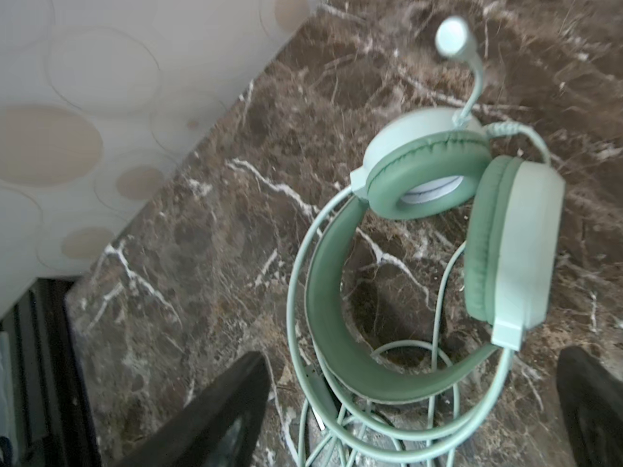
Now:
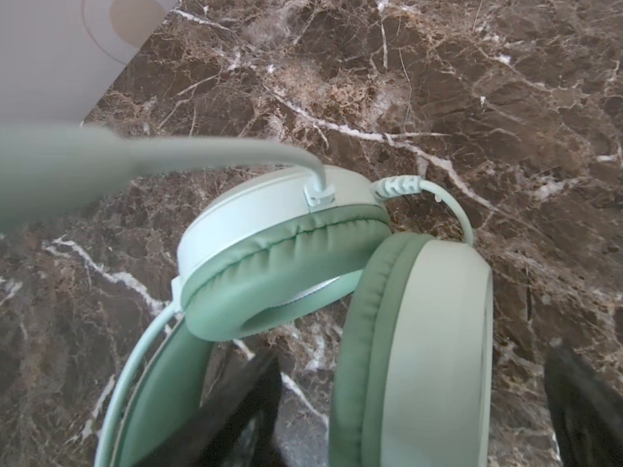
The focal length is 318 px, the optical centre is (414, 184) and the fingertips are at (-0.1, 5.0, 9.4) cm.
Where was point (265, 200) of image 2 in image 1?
[427, 120]
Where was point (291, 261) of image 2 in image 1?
[445, 155]
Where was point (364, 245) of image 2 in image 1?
[482, 159]
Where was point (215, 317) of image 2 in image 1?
[393, 184]
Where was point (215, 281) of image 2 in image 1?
[400, 160]
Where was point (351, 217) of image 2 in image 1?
[475, 139]
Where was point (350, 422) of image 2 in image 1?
[481, 245]
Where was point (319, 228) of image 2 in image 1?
[459, 140]
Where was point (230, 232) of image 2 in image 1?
[408, 135]
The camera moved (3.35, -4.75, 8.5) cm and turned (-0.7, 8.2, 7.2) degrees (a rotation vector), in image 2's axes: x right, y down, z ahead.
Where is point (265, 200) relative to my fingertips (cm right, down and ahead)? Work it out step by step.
In image 1: (427, 120)
Lens distortion: small
Without the rotation = (427, 120) rotated by (0.7, -8.2, -7.2) degrees = (373, 117)
Disparity in x = 373 - 265 = 108 px
Pixels from centre = 373 - 414 = -41 px
Depth = (focal length * move right - pixels from centre * move ahead) / disparity = (318 * 3.35 - (-41) * 8.5) / 108 = (1065.3 - (-348.5)) / 108 = 1413.8 / 108 = 13.1 cm
Right of the camera = (x - centre x) * depth / focal length = (265 - 414) * 13.1 / 318 = -6.1 cm
Down from the camera = (y - centre y) * depth / focal length = (200 - 184) * 13.1 / 318 = 0.7 cm
Offset = (right, down, depth) - fingertips = (-6.1, 0.7, 13.1) - (-0.1, 5.0, 9.4) = (-6.0, -4.3, 3.7) cm
Would closing now pinch that exact spot? no
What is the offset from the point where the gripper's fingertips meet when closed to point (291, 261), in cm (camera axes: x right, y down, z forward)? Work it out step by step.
In image 1: (445, 155)
Lens distortion: small, but non-square pixels can throw off triangulation
Depth ≈ 12.0 cm
Right of the camera ≈ -4.6 cm
Down from the camera ≈ 2.7 cm
Offset = (right, down, depth) - fingertips = (-4.6, 2.7, 12.0) - (-0.1, 5.0, 9.4) = (-4.5, -2.3, 2.6) cm
Would closing now pinch that exact spot? no
